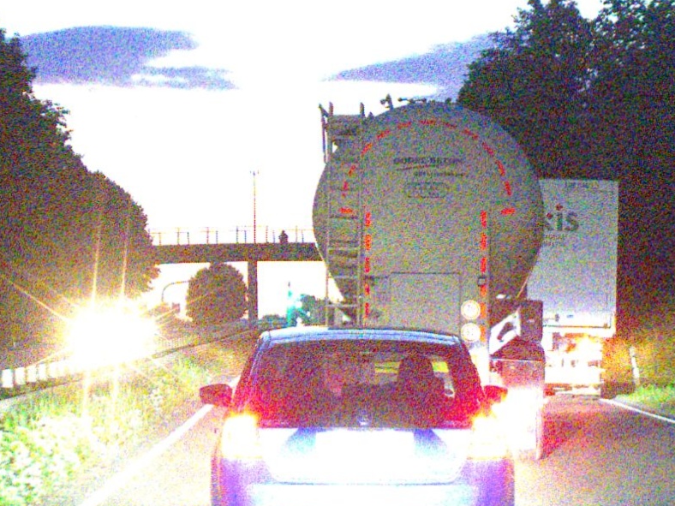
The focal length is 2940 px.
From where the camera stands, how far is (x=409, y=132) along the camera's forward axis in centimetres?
3035

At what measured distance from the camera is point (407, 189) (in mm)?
30344

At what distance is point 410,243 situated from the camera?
1190 inches

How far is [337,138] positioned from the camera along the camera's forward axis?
3060 cm

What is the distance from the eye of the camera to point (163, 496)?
80.0 ft

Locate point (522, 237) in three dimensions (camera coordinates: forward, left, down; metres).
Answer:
(30.68, -1.94, -0.16)

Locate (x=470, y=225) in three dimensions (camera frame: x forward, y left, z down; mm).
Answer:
(30222, -1367, -280)

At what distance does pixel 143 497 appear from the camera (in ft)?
79.9

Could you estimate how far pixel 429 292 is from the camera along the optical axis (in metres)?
30.1

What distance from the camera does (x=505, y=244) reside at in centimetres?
3004

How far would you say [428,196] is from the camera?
3031 cm
